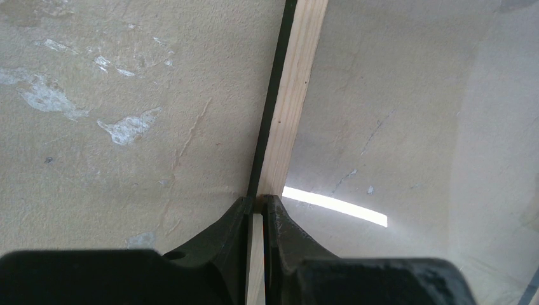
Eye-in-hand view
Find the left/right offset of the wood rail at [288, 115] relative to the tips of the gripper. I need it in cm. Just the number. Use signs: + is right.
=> +1.5
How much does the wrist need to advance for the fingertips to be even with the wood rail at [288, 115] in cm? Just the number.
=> 2.5
